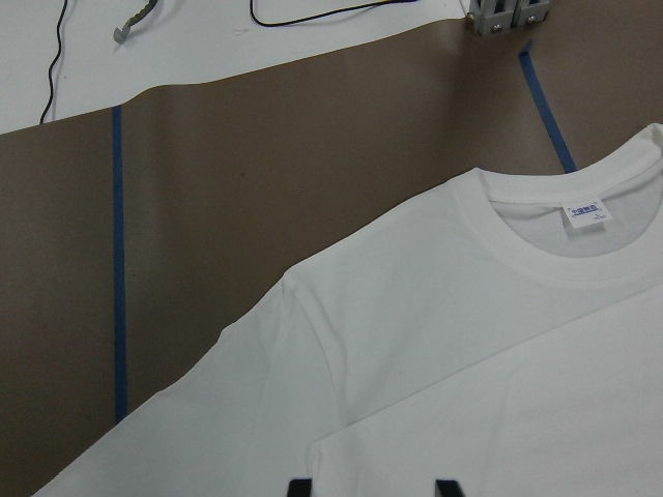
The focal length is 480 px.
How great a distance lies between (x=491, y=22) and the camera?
443 millimetres

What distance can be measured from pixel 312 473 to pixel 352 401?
0.188 ft

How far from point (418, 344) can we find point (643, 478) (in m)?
0.167

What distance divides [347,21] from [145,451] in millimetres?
551

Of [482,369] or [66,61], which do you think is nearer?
[482,369]

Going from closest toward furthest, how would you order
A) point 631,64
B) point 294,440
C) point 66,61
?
point 294,440
point 631,64
point 66,61

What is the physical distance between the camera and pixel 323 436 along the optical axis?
349 mm

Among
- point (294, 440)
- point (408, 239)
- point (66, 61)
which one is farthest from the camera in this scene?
point (66, 61)

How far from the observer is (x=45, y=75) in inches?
26.41

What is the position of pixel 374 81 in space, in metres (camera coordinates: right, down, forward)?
(0.040, -0.159, 0.460)

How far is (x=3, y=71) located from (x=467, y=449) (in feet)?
2.550

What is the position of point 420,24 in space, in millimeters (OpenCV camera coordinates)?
(112, -286, 615)

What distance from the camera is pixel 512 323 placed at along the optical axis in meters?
0.361

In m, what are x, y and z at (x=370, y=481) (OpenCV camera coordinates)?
(0.026, 0.164, 0.334)

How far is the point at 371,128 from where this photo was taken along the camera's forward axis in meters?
0.442

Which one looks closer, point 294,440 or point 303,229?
point 294,440

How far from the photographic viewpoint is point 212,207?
434 mm

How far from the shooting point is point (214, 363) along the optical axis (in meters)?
0.379

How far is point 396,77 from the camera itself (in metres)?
0.459

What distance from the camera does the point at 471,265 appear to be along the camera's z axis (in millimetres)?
381

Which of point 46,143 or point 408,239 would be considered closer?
point 408,239

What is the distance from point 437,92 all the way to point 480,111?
43mm

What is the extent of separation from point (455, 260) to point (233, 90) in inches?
10.86
